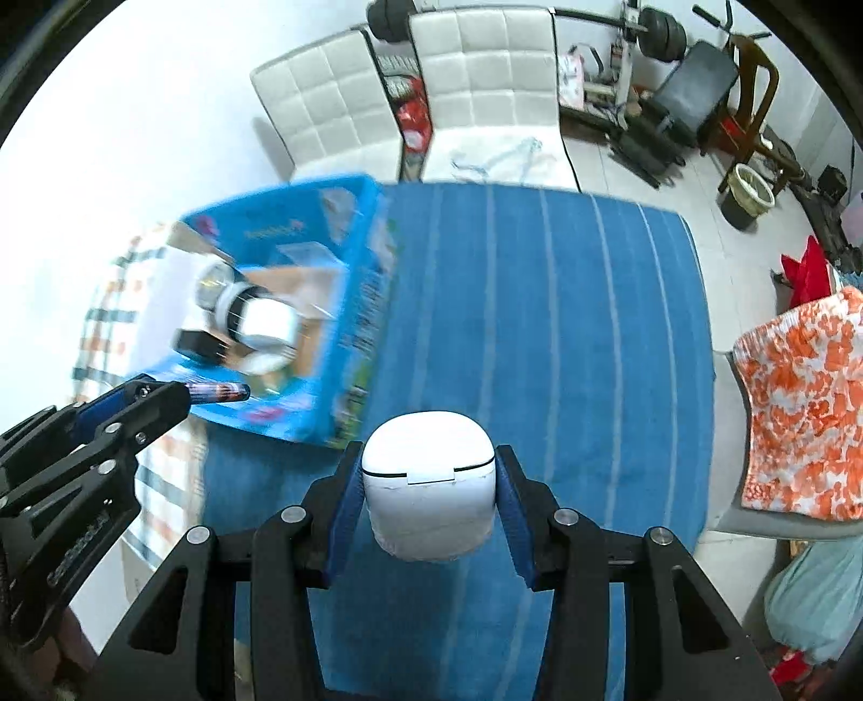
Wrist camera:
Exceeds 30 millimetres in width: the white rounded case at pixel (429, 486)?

Yes.

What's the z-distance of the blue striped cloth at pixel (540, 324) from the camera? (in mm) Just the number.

320

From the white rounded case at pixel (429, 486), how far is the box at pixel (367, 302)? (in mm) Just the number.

228

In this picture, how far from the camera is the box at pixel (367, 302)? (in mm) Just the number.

298

